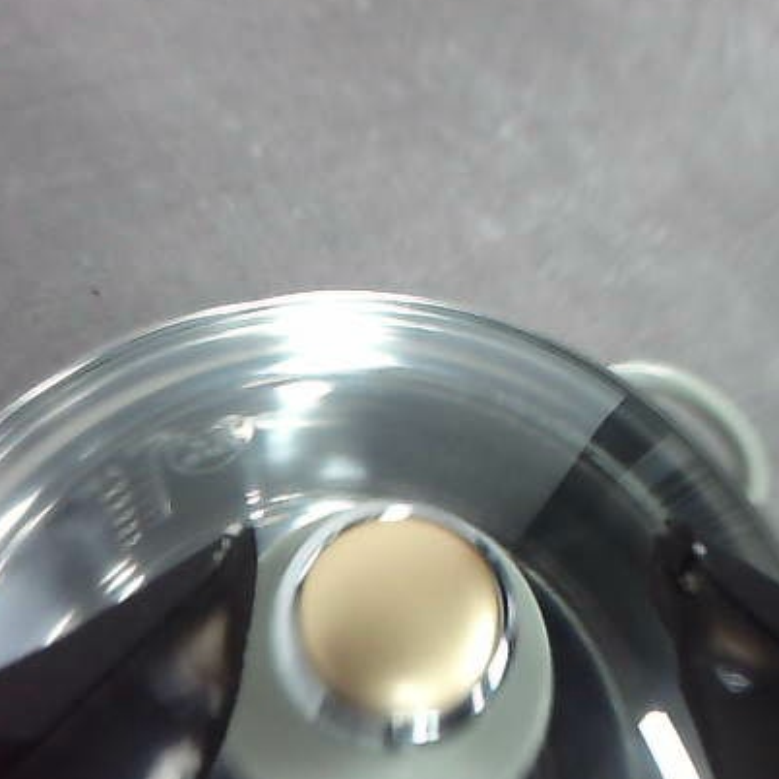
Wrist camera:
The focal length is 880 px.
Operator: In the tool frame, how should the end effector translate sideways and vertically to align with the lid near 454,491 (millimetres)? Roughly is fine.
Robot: Left 1 mm, down 65 mm
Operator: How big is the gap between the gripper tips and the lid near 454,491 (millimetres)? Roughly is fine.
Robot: Roughly 157 mm
